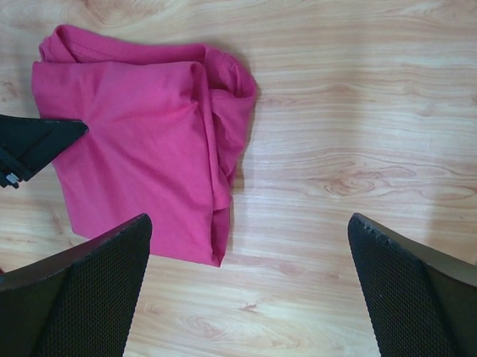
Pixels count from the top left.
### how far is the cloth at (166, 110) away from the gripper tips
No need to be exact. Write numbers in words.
eight inches

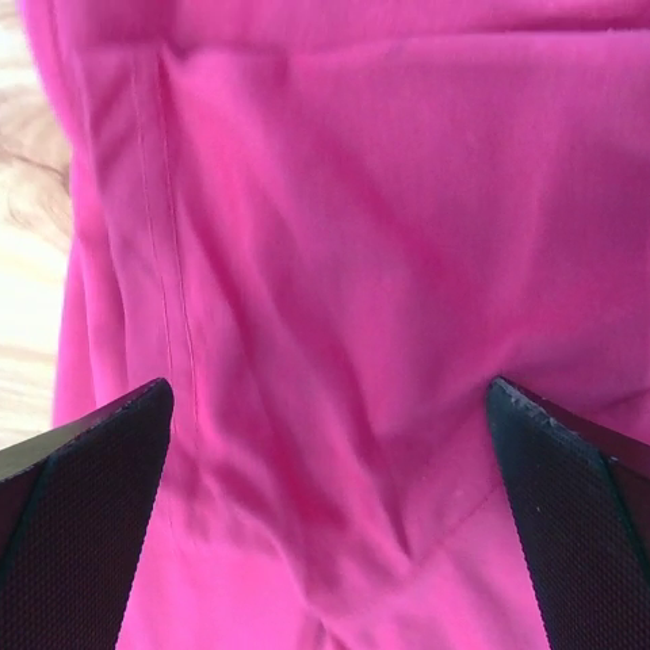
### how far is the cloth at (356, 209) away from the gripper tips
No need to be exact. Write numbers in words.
two inches

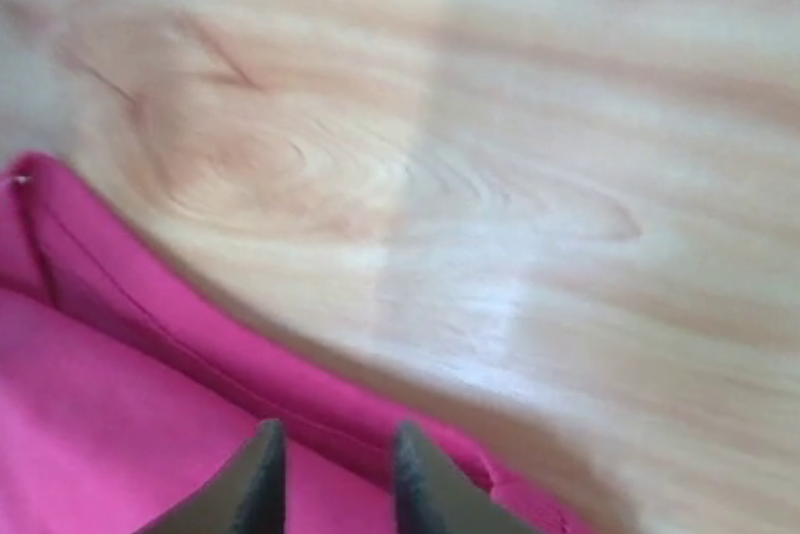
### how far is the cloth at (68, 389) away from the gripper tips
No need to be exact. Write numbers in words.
four inches

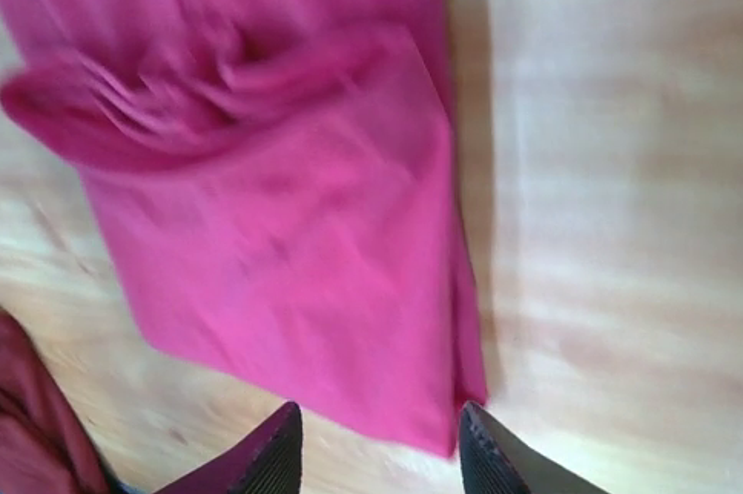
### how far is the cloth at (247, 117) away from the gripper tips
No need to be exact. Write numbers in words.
four inches

